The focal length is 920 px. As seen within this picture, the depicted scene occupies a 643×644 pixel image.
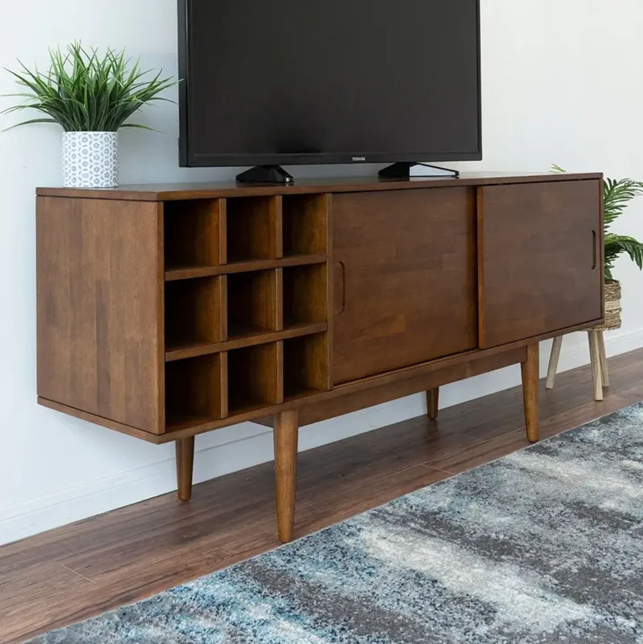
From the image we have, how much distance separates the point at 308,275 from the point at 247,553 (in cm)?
61

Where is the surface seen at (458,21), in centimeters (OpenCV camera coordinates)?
(39, -86, 261)

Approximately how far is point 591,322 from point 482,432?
0.47 metres

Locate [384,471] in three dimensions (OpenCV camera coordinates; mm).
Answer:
(170, 401, 2455)

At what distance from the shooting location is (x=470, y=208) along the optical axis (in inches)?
91.9

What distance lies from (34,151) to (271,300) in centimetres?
62

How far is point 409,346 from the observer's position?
2.20 metres

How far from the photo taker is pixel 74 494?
6.94 feet

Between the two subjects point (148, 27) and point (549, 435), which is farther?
point (549, 435)

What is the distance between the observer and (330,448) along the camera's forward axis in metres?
2.67

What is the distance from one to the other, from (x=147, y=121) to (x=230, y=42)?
309mm

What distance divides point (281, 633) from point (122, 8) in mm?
1419

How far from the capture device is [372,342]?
83.0 inches

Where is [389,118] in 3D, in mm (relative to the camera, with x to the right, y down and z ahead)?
(181, -540, 2428)

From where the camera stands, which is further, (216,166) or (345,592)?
(216,166)

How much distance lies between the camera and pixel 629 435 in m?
2.72

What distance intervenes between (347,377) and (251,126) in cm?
61

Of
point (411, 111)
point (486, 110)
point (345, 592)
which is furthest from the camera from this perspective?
point (486, 110)

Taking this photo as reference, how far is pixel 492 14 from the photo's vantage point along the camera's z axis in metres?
3.12

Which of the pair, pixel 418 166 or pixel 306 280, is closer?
pixel 306 280

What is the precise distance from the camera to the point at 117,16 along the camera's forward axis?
2100 millimetres

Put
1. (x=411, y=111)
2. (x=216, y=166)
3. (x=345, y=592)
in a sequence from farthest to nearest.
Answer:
(x=411, y=111), (x=216, y=166), (x=345, y=592)

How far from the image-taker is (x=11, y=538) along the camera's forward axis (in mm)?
2004
